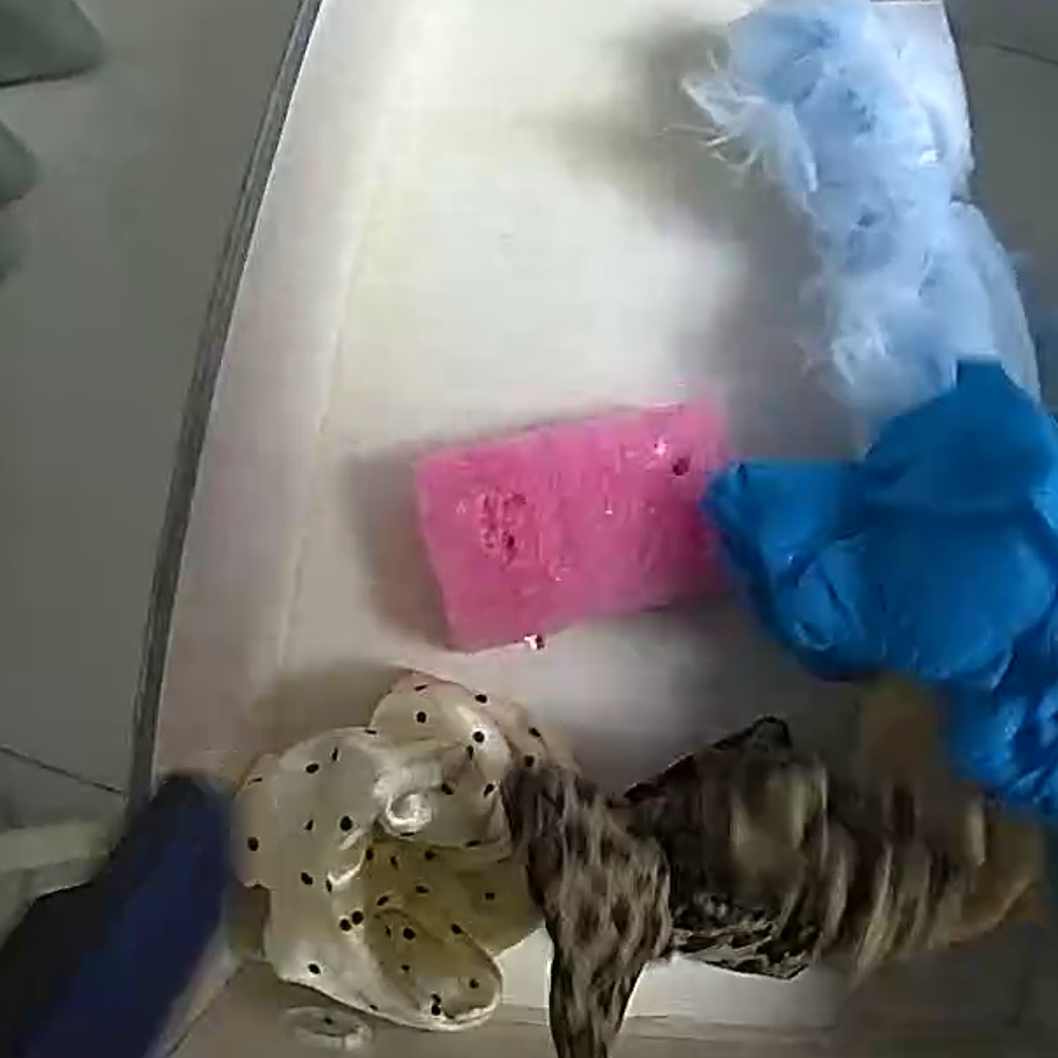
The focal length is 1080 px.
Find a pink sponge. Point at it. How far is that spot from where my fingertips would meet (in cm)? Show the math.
Where the fingertips would meet: pixel (640, 769), depth ≈ 13.1 cm
Pink sponge: pixel (565, 532), depth ≈ 23.4 cm
Ahead = object depth − fingertip depth = 23.4 − 13.1 = 10.3 cm
Right of the fingertips ≈ -1.6 cm
Down from the fingertips ≈ -2.5 cm
Distance = √(ahead² + right² + down²) = √(10.3² + (-1.6)² + (-2.5)²) = 10.7 cm
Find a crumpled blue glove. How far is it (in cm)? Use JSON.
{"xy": [978, 585], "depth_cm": 19.1}
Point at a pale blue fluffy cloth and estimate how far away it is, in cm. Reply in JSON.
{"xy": [872, 172], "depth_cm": 23.6}
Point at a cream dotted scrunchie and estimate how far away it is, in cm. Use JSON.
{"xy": [390, 865], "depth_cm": 19.4}
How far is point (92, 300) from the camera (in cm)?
79.5
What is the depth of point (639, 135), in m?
0.269
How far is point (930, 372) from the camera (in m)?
0.230
